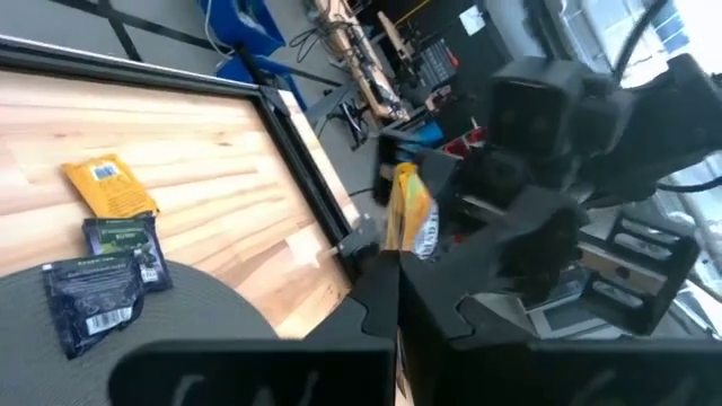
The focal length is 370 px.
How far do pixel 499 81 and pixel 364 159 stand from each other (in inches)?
149.38

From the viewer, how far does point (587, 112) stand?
0.190 meters

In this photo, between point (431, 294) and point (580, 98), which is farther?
point (580, 98)

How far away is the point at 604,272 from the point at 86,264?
366mm

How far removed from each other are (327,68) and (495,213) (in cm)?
429.3

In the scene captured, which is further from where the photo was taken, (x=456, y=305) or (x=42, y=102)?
(x=42, y=102)

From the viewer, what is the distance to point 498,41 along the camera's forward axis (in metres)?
4.468

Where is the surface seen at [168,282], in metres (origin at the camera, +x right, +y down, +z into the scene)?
(-0.189, 0.074, 0.352)

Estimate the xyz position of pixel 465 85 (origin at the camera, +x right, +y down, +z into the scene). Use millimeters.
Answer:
(1277, -1529, 4579)

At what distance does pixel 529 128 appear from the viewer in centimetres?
20.8

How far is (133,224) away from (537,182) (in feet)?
1.146

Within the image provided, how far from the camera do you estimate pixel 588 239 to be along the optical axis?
195mm

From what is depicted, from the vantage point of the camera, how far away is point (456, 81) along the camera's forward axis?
461.0 cm

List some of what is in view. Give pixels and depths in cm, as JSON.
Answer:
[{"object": "yellow sachet", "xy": [107, 186], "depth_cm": 34.4}]

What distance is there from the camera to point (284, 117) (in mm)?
713

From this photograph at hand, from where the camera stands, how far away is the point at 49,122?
1.096ft

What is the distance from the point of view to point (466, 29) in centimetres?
453.5

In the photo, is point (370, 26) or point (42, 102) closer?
point (42, 102)
